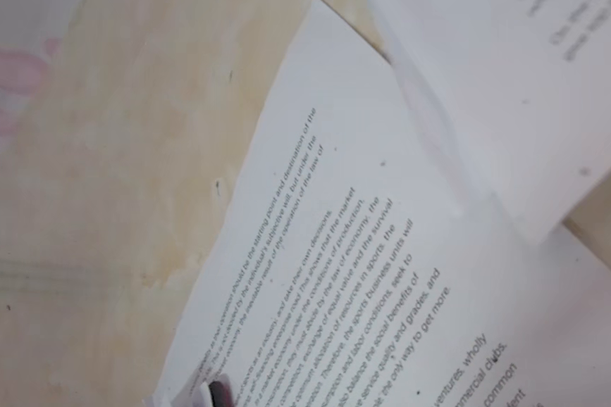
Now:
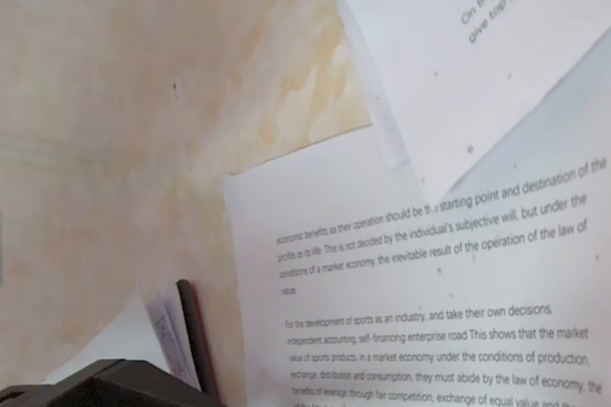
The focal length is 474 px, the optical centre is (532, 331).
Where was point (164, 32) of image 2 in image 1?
[211, 133]
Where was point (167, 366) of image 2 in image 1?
out of view
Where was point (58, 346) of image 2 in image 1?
out of view
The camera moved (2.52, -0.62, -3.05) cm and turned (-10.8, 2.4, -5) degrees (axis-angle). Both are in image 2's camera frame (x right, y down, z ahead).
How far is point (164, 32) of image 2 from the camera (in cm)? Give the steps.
Same point in image 1: (211, 133)
Lens distortion: small, but non-square pixels can throw off triangulation
Depth by eye: about 22.4 cm
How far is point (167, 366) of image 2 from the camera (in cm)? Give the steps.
Same point in image 1: out of view, so can't triangulate
Depth by eye: about 23.1 cm
